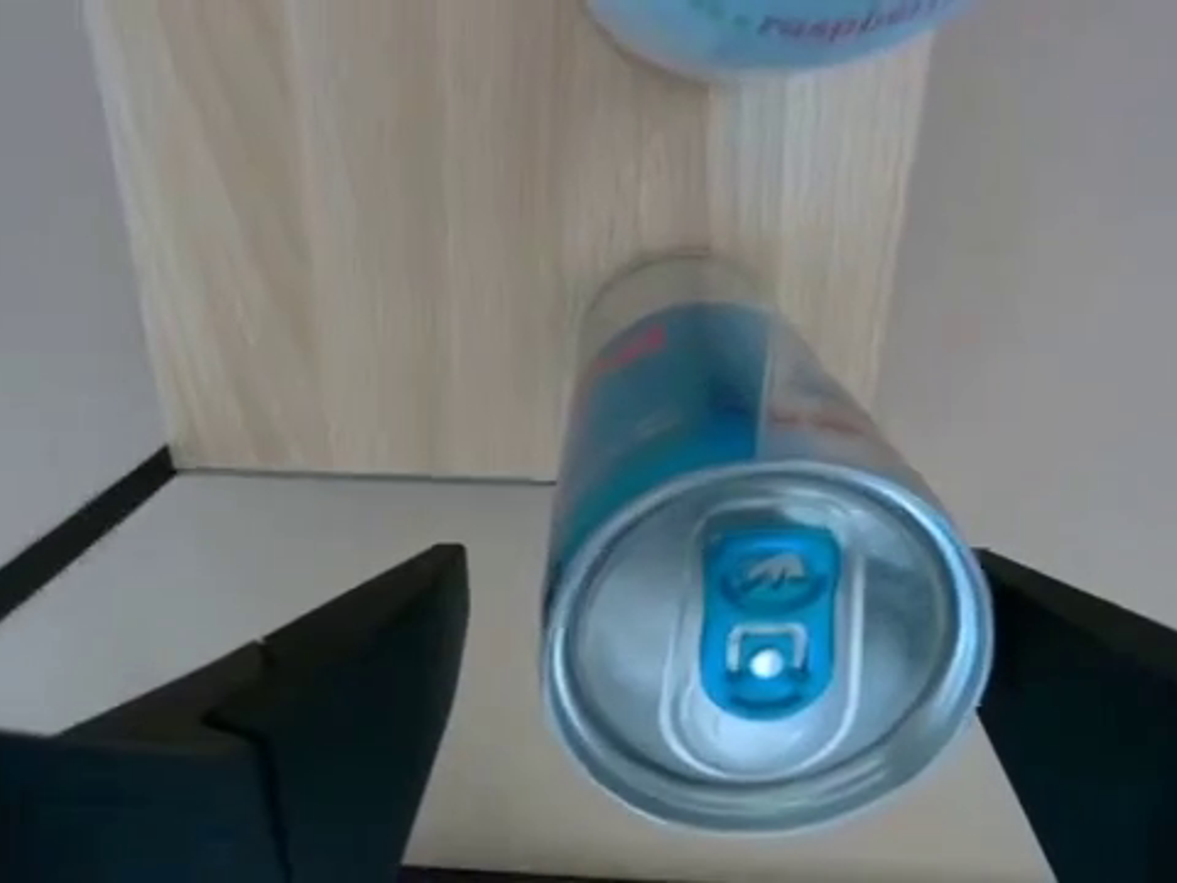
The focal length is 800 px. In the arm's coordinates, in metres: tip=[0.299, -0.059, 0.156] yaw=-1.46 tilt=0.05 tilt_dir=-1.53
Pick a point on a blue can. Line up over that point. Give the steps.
Blue can: at (763, 651)
Going straight down, the gripper lands at: (719, 580)
Gap right in the picture ≈ 0.001 m
Gap up in the picture ≈ 0.004 m
Picture right, in the arm's axes = (cos(yaw), sin(yaw)) = (cos(-1.46), sin(-1.46)) = (0.111, -0.994)
Picture up, in the arm's axes = (-sin(yaw), cos(yaw)) = (0.994, 0.111)
Move = gap right * picture right + gap up * picture up = 0.001 * (0.111, -0.994) + 0.004 * (0.994, 0.111) = (0.004, -0.001) m
Target = tip + move = (0.299, -0.059) + (0.004, -0.001) = (0.303, -0.060) m
Distance to move = sqrt(0.004^2 + (-0.001)^2) = 0.004 m
Lined up to begin with (within 0.02 m)? 0.004 < 0.02, so yes
